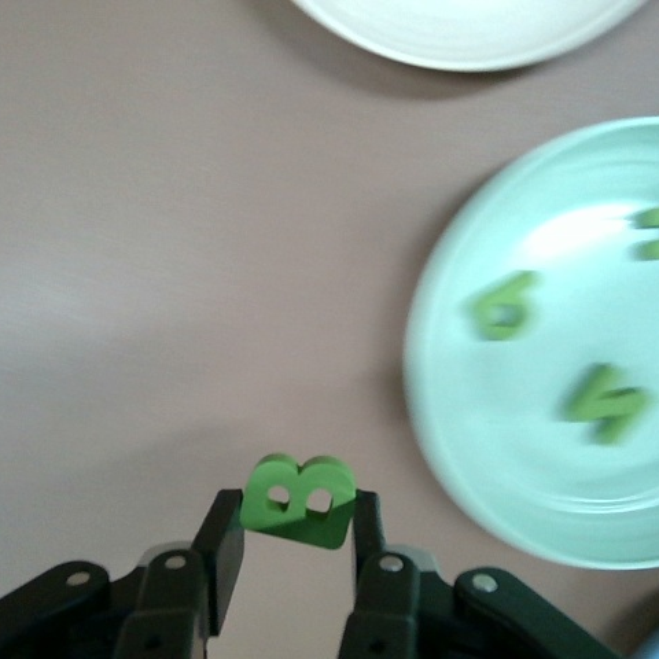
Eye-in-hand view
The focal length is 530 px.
width of the small green letter at [290, 521] in scene: 0.03 meters.
the green plate depth value: 0.25 meters.
